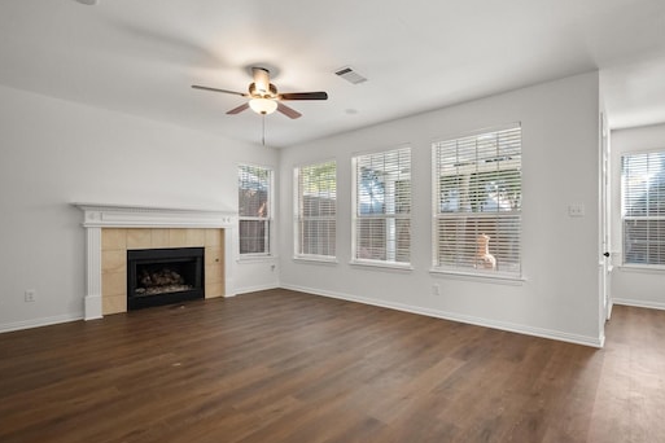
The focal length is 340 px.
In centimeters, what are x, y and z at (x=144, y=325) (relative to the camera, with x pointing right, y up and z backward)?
(-231, -129, -428)

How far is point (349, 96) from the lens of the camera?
4274mm

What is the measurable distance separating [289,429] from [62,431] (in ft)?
4.43

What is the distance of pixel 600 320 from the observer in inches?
136

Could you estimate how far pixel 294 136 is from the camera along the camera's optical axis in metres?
6.18

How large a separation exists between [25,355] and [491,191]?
17.2 ft

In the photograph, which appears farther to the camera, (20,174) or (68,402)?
(20,174)

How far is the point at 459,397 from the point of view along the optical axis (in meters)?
2.40

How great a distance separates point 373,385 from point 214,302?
3.73 m

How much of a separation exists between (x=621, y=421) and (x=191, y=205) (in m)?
5.81

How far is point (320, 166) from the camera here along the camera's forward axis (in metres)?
6.36

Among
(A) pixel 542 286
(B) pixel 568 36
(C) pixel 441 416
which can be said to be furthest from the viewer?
(A) pixel 542 286

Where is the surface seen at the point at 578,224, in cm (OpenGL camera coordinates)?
(261, -4, -351)

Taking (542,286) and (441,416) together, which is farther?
(542,286)

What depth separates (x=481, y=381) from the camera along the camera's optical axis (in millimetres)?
2635

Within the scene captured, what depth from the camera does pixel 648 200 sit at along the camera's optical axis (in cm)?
506

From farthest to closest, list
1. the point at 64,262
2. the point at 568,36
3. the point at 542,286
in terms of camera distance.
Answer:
the point at 64,262 → the point at 542,286 → the point at 568,36

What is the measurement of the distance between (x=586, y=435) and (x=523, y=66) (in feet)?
10.5

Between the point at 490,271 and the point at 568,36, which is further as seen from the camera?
the point at 490,271

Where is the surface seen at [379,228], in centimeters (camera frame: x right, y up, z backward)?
(76, -12, -545)

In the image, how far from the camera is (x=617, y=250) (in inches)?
209

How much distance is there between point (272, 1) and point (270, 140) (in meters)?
3.98

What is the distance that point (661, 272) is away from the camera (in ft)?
16.2
